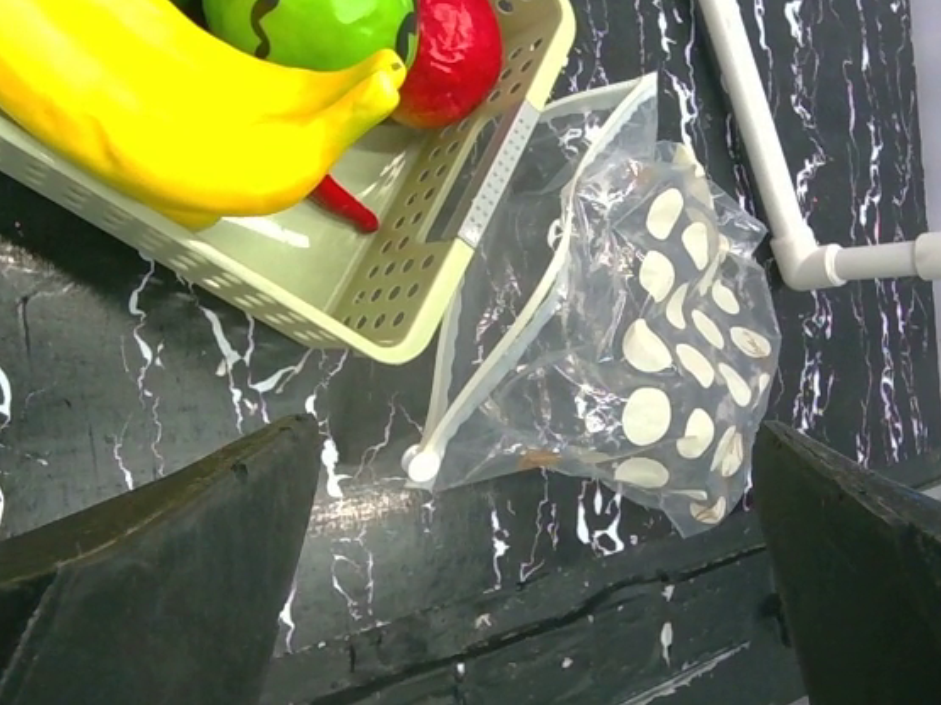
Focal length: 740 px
In gripper-forward terms, how far away is the banana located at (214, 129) from the tips, in m?
0.107 m
With a tolerance of 0.04 m, is the gripper pointed at the banana?
no
Is the basket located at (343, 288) left or right of the gripper, and by how much, in m?
0.097 m left
How far to go forward till I'm level with the basket, in m?
0.171 m
